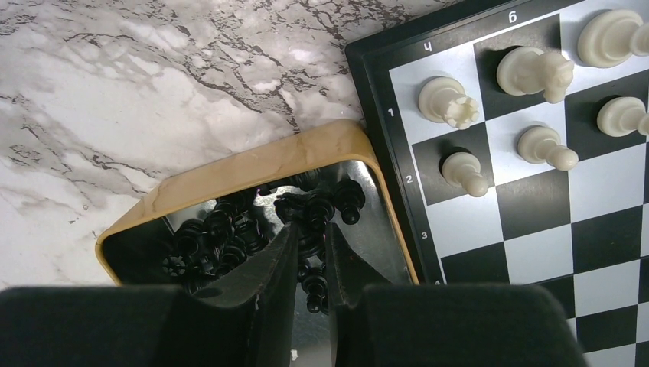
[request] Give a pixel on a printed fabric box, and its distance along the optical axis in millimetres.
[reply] no printed fabric box visible
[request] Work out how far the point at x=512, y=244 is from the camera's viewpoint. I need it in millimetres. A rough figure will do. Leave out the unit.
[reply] 163
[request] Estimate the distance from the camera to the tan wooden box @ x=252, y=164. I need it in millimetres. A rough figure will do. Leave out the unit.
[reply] 135
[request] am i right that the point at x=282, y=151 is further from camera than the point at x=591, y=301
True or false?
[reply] false
